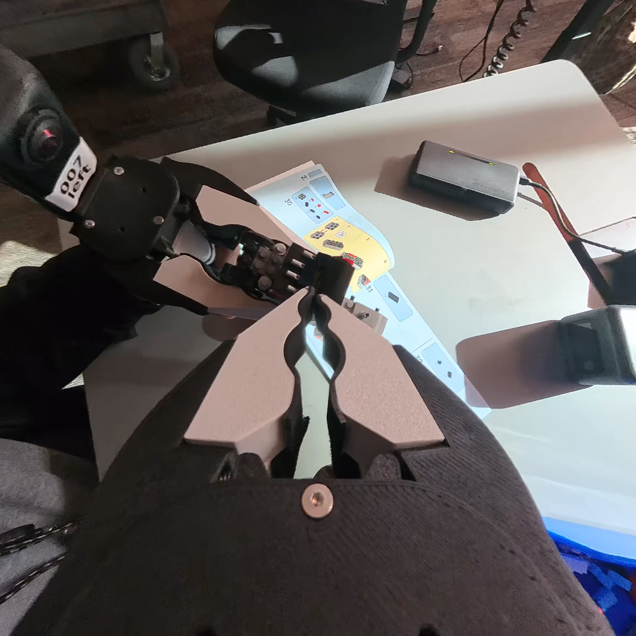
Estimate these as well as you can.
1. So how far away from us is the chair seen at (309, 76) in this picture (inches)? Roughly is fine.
Approximately 29 inches.
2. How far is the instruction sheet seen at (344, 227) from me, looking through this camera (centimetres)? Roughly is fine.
The instruction sheet seen at (344, 227) sits about 31 centimetres away.
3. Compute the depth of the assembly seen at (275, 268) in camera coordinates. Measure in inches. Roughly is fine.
About 7 inches from the camera.
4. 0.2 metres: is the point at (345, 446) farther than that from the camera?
no
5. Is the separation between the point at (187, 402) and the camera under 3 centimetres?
no
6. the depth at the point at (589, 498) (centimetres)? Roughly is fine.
The camera is 27 centimetres from the point at (589, 498).
